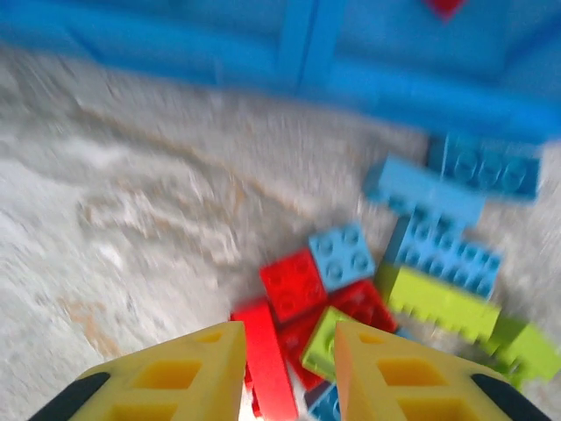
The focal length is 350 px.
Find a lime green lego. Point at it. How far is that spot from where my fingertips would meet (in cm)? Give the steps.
Where the fingertips would meet: at (289, 340), depth ≈ 9.3 cm
Lime green lego: at (409, 291), depth ≈ 19.2 cm
Ahead = object depth − fingertip depth = 19.2 − 9.3 = 9.9 cm
Right of the fingertips ≈ 6.9 cm
Down from the fingertips ≈ 1.0 cm
Distance = √(ahead² + right² + down²) = √(9.9² + 6.9² + 1.0²) = 12.1 cm
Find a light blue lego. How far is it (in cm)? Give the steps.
Position in the image: (339, 250)
Edges: (331, 229), (352, 282)
Apparent size = √((352 − 331)² + (282 − 229)²) = 57 px
Real size ≈ 3.3 cm
Depth = focal length × real size ÷ apparent size = 350 × 3.3 ÷ 57 = 20.3 cm
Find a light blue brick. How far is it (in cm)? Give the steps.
Position in the image: (422, 246)
Edges: (392, 236), (497, 273)
Apparent size = √((497 − 392)² + (273 − 236)²) = 111 px
Real size ≈ 6.6 cm
Depth = focal length × real size ÷ apparent size = 350 × 6.6 ÷ 111 = 20.8 cm
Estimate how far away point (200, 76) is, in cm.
18.9
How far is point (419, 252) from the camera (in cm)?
20.3
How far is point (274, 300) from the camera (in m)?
0.198
